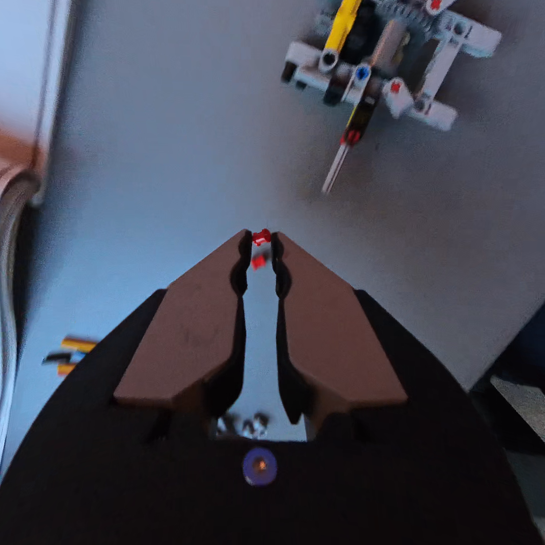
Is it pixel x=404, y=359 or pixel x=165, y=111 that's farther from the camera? pixel x=165, y=111
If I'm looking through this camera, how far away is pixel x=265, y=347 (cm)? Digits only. 21.5
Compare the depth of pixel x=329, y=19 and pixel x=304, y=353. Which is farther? pixel x=329, y=19
